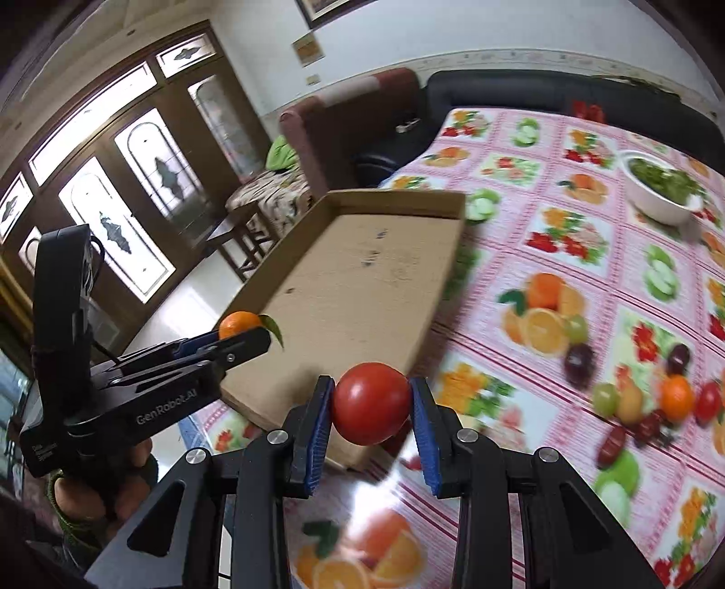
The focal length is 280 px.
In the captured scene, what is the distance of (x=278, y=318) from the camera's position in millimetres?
296

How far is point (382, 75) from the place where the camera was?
3.931ft

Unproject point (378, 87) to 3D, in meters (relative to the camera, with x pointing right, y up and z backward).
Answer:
(0.048, 1.242, -1.179)

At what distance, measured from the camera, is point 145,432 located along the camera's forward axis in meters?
0.083

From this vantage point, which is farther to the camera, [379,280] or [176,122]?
[176,122]

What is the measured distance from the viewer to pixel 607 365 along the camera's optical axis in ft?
0.518

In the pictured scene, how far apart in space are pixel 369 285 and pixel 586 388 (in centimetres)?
22.3

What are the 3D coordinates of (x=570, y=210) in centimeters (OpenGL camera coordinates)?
(25.1, 12.6, -26.6)

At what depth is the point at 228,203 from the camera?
7.345 feet

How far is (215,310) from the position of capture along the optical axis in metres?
1.941

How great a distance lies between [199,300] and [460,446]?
2.577m

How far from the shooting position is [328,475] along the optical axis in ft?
0.584

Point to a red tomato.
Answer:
(371, 403)

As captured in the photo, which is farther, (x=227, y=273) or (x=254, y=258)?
(x=227, y=273)

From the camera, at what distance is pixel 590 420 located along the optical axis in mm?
141

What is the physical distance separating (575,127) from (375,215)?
1.383ft

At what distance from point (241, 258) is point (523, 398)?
229.0 centimetres

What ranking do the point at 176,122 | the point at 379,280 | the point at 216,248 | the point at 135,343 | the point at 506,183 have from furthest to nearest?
the point at 135,343 → the point at 176,122 → the point at 216,248 → the point at 506,183 → the point at 379,280
